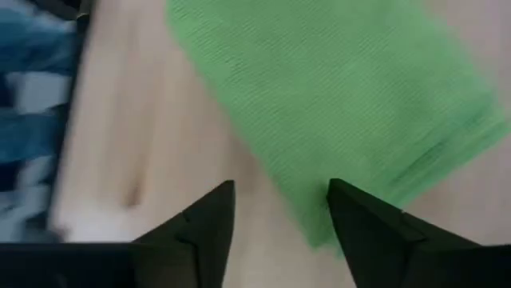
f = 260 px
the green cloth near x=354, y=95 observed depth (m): 0.158
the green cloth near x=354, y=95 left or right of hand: right
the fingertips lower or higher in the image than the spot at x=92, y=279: higher
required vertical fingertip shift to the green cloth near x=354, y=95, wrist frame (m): up by 0.029
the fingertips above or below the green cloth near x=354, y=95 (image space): below
